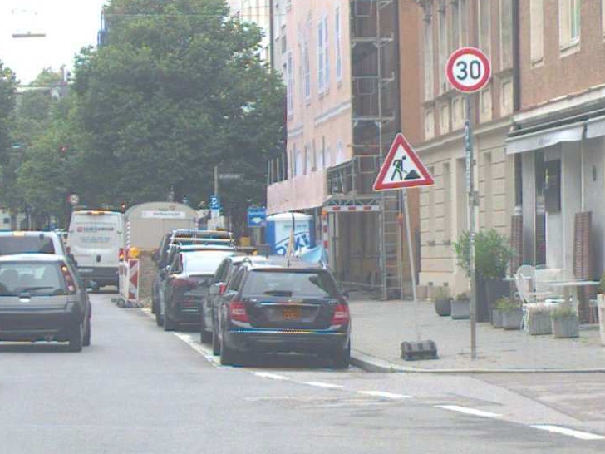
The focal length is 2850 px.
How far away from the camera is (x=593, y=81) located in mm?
50563

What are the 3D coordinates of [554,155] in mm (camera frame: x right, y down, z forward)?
(4832, -1350, 54646)

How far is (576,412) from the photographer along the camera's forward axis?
88.6ft

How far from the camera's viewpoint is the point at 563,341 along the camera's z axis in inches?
1618

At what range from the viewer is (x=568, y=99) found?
52715 millimetres

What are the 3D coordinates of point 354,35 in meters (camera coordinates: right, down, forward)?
(1.41, -5.21, 78.23)

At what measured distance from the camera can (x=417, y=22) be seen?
76.0 m

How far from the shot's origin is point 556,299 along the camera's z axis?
2035 inches

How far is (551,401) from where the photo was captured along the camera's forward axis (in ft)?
94.0

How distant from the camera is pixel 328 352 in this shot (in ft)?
125

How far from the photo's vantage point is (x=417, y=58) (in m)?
76.9
